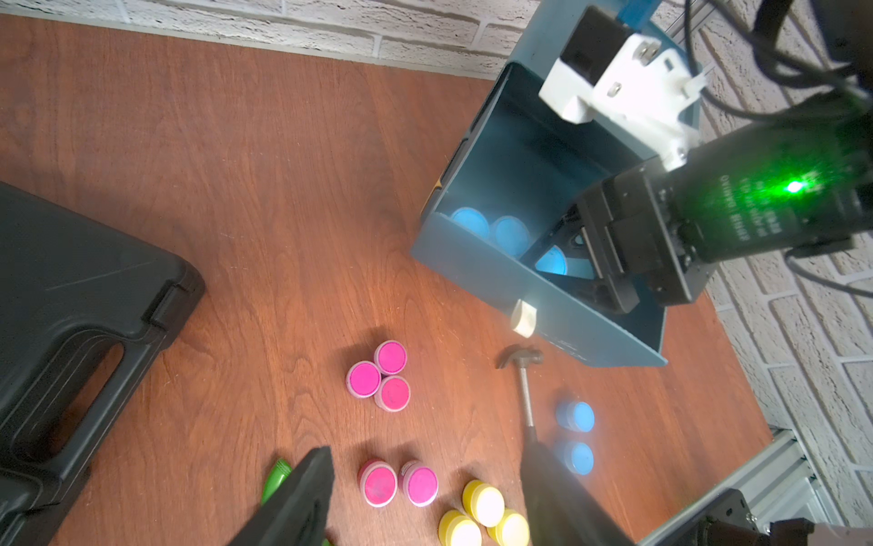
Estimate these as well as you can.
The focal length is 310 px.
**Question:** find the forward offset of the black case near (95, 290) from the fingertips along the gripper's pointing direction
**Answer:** About 14.0 centimeters

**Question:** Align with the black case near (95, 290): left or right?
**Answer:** Left

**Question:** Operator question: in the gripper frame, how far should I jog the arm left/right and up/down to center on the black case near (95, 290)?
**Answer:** 25.2 centimeters to the left; 2.2 centimeters down

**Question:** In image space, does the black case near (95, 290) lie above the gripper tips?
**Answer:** Yes

